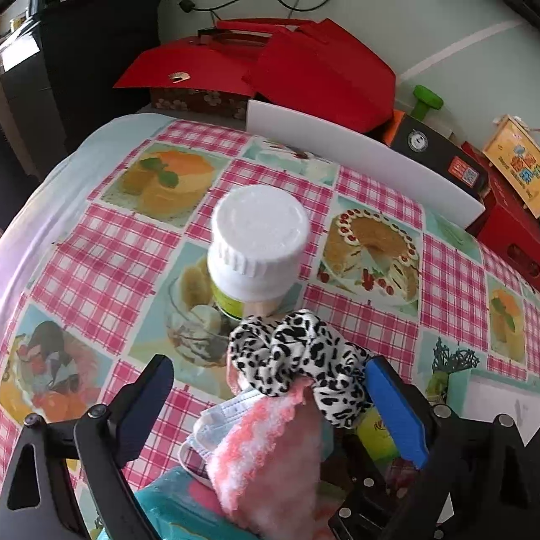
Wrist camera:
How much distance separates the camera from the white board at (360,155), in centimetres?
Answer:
approx. 31.6 cm
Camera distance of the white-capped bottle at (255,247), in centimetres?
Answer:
approx. 11.8 cm
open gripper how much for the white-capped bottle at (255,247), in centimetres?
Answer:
approx. 4.6 cm
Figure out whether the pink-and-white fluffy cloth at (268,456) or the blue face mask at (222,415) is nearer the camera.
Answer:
the pink-and-white fluffy cloth
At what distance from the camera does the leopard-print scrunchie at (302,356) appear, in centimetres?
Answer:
approx. 11.7 cm
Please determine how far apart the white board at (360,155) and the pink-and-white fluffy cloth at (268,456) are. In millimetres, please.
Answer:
approx. 369 mm
